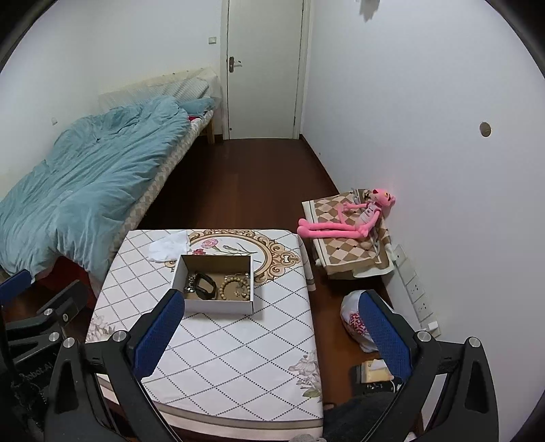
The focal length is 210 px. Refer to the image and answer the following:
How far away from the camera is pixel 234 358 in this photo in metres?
0.362

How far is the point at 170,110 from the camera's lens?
1.265 m

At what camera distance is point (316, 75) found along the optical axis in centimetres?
156.0

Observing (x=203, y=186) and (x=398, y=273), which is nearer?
(x=398, y=273)

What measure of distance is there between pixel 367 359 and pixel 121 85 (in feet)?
10.586

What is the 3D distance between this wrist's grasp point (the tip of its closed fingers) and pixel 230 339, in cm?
33.5

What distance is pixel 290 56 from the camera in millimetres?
1649

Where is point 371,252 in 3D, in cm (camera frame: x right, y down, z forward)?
(46.3, 9.7, 88.7)

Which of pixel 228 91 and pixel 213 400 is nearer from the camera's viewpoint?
pixel 213 400

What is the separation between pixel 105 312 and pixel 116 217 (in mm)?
320

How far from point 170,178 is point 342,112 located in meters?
1.496

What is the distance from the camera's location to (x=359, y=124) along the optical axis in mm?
1029

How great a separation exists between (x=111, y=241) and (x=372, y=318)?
27.69 inches

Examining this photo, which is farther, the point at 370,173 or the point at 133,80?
the point at 133,80

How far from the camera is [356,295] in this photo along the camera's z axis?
83.7cm

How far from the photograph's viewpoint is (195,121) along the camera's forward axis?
144.6 centimetres

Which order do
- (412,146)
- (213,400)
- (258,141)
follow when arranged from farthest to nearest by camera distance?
1. (258,141)
2. (412,146)
3. (213,400)

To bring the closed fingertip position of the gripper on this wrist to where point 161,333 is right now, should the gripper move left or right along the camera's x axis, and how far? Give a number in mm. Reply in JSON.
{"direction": "left", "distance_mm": 52}

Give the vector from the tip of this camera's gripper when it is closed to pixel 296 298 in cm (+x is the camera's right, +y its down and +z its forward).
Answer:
(6.0, 12.0, 34.1)

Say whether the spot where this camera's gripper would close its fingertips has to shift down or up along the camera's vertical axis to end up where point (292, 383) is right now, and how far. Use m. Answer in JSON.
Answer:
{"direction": "down", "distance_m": 0.260}

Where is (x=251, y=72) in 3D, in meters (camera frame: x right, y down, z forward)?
(-0.205, -1.698, 1.766)

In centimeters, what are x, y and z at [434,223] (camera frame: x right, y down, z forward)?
(57.5, -2.9, 57.5)

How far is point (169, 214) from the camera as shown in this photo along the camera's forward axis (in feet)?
4.346

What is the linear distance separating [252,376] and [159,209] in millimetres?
1350

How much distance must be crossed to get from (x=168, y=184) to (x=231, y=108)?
1171 millimetres

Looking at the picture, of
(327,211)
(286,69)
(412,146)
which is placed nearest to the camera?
(412,146)

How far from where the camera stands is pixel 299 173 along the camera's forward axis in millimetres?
1789
